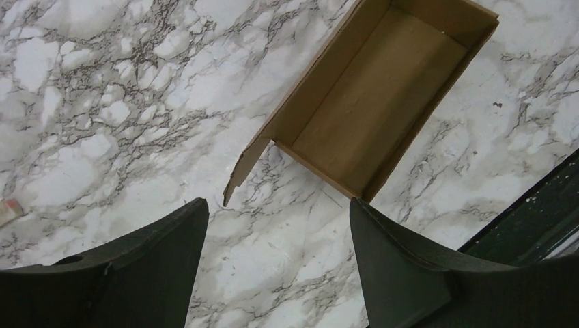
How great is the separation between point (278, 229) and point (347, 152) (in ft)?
0.363

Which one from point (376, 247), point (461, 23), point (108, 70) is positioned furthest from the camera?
point (108, 70)

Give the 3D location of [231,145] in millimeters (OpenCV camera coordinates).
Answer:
(-64, -23, 311)

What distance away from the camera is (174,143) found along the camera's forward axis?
0.311 m

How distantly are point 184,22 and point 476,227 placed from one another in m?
0.374

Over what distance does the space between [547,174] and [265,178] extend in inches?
11.84

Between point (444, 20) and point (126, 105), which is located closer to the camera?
point (444, 20)

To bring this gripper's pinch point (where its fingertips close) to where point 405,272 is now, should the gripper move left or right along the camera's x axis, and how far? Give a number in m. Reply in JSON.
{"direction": "right", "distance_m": 0.037}

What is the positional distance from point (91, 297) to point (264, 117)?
25.8 centimetres

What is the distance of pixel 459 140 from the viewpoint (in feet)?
1.007

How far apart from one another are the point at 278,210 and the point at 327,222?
0.179 feet

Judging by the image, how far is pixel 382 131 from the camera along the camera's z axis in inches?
11.75

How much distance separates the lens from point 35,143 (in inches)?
12.32

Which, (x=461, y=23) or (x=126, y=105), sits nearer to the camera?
(x=461, y=23)

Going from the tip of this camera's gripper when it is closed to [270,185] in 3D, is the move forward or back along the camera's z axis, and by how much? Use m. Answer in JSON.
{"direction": "forward", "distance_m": 0.166}

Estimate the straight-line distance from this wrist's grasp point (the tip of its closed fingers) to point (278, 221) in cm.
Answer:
17.5

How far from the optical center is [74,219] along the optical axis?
32.2cm

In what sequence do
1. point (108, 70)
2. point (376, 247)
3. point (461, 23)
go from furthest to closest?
point (108, 70), point (461, 23), point (376, 247)

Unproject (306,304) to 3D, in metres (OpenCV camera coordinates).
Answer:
(0.016, 0.154, 0.331)

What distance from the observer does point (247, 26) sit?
0.972ft

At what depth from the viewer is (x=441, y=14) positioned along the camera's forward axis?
264 millimetres

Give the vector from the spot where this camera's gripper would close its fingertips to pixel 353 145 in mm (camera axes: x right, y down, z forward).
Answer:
(69, -41, 153)

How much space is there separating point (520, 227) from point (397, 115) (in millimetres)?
186

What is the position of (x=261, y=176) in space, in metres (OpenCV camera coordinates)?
(-0.032, 0.010, 0.314)

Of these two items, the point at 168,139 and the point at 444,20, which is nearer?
the point at 444,20

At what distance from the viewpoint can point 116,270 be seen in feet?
0.231

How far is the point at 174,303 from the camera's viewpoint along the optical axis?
0.105 m
